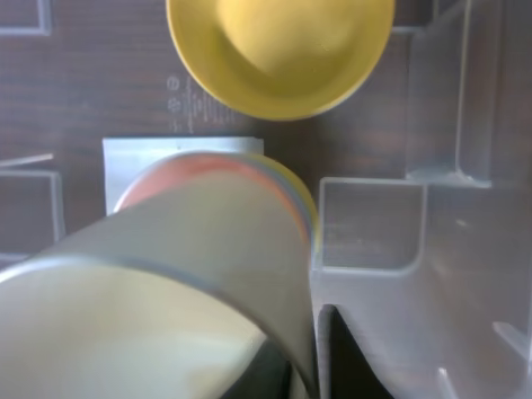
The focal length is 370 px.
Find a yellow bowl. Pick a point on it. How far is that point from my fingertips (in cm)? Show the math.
Where the fingertips would meet: pixel (306, 335), depth: about 9.5 cm
Yellow bowl: pixel (280, 55), depth: about 23.6 cm
Forward = object depth - fingertip depth = 23.6 - 9.5 = 14.1 cm
Right of the fingertips: about -1.8 cm
Down from the fingertips: about -12.9 cm
Total distance = sqrt(forward^2 + right^2 + down^2) = sqrt(14.1^2 + (-1.8)^2 + (-12.9)^2) = 19.2 cm
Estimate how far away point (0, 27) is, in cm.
26.9
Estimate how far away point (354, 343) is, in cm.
7.7
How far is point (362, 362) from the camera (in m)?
0.07
